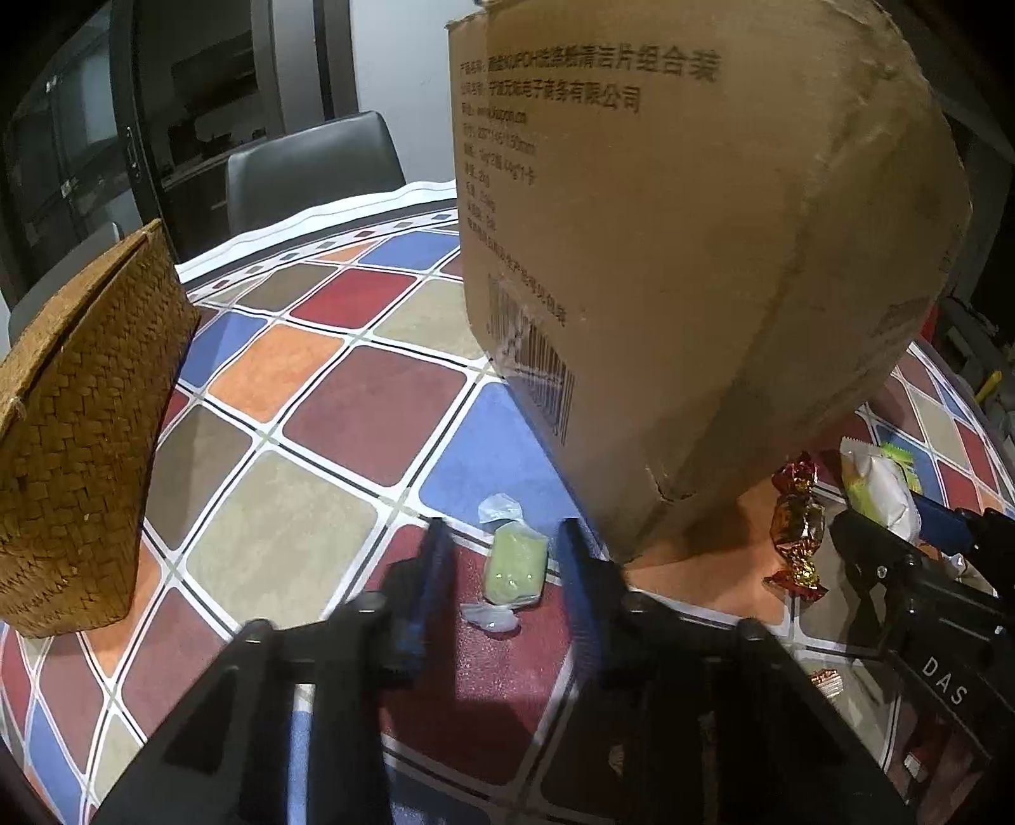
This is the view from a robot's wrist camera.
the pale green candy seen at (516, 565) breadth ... 1.8 centimeters.
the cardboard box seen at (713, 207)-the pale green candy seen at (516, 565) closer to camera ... The cardboard box.
